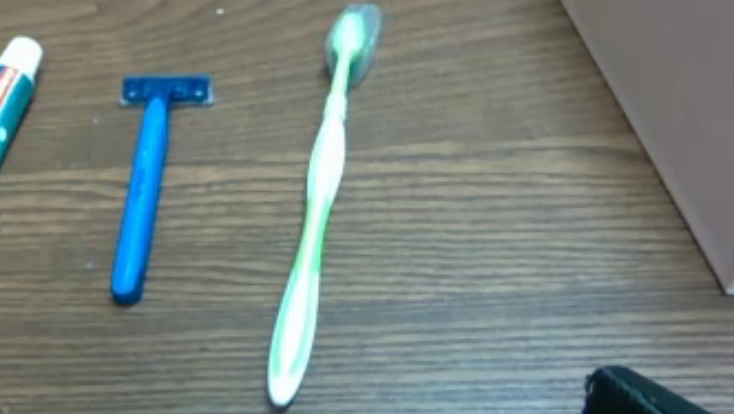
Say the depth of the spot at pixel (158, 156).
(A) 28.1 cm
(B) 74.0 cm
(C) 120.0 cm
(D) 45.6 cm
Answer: (A) 28.1 cm
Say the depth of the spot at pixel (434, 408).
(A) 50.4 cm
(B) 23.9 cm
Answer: (B) 23.9 cm
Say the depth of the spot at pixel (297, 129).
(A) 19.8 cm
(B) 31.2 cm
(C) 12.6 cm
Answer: (B) 31.2 cm
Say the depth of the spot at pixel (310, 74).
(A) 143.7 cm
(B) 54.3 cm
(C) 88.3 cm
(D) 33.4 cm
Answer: (D) 33.4 cm
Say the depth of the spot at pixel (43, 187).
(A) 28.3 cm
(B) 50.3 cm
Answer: (A) 28.3 cm
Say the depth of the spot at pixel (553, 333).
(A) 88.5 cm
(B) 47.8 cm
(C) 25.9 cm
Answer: (C) 25.9 cm
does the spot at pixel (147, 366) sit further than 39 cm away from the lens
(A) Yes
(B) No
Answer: (B) No
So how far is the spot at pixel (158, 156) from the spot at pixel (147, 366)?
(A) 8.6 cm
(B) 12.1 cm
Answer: (A) 8.6 cm
